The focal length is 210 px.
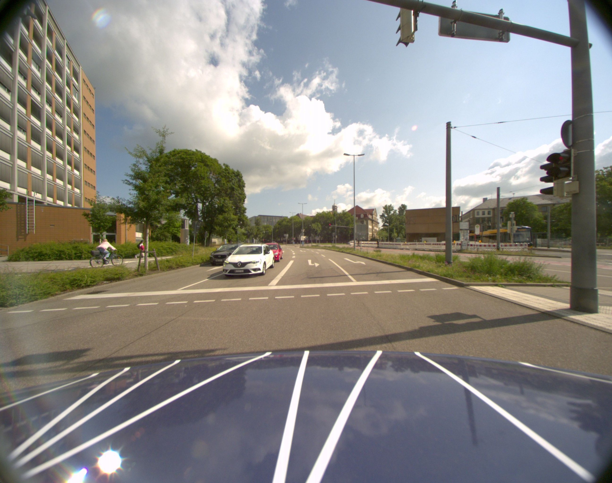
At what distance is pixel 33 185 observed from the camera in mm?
30131

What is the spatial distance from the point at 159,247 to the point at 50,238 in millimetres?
11137

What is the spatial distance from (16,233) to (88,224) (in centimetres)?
500

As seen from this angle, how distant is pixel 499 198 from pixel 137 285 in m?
31.9

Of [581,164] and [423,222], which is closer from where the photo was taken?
[581,164]

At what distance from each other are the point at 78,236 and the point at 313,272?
89.9ft

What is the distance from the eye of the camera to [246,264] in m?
9.22

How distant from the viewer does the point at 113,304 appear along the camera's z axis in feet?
20.2

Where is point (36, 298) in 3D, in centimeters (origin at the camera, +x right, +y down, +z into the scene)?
(-732, 148, 582)

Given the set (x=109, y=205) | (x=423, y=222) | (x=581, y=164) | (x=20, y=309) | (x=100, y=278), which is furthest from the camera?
(x=423, y=222)

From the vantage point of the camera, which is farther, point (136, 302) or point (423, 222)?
point (423, 222)

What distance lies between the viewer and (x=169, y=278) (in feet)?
34.4

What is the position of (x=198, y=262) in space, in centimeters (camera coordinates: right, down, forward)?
(-745, 128, 1480)

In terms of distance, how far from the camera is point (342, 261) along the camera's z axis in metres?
16.7

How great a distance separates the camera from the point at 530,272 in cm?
767

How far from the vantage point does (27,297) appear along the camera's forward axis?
5823 millimetres

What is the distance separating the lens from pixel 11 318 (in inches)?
203

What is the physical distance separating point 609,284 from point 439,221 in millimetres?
35862

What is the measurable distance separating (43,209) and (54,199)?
20839 mm

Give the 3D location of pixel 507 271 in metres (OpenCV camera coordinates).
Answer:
(7.53, 1.04, 8.08)

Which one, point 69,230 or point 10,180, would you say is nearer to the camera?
point 69,230

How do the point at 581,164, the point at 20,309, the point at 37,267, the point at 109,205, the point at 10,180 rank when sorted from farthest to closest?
1. the point at 10,180
2. the point at 37,267
3. the point at 109,205
4. the point at 20,309
5. the point at 581,164

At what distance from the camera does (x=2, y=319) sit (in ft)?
17.0
